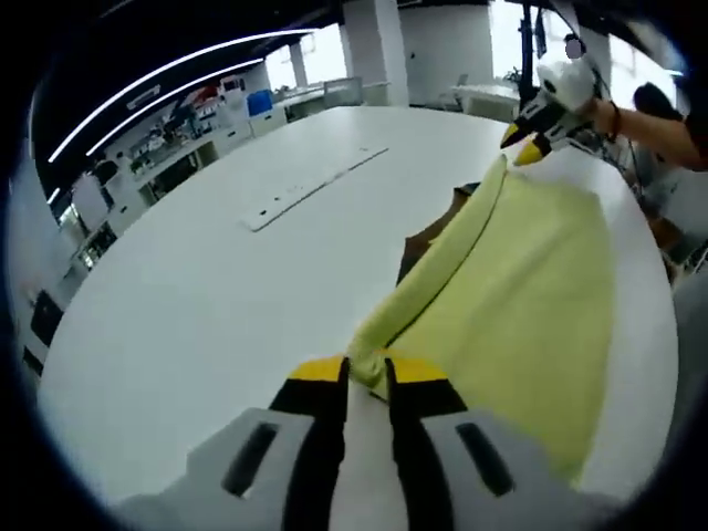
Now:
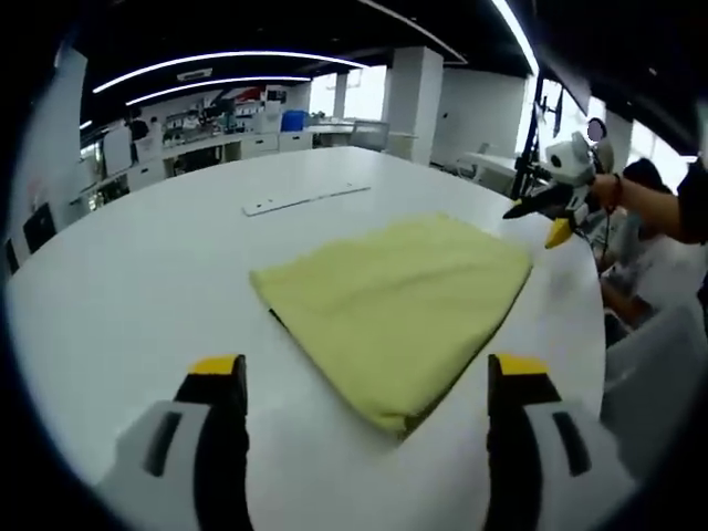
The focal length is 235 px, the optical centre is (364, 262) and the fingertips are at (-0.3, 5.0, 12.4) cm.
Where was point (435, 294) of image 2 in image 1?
[553, 285]
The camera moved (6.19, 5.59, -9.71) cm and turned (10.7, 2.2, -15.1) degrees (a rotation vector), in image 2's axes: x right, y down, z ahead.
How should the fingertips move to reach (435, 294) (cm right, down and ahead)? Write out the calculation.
Same point in image 1: (553, 285)
Lens distortion: too large to triangulate
Depth by eye ≈ 25.0 cm
Right of the camera ≈ 7.8 cm
Down from the camera ≈ 3.6 cm
Offset = (right, down, depth) - fingertips = (7.8, 3.6, 25.0) - (-0.3, 5.0, 12.4) = (8.1, -1.4, 12.6) cm
Between the fingers? no
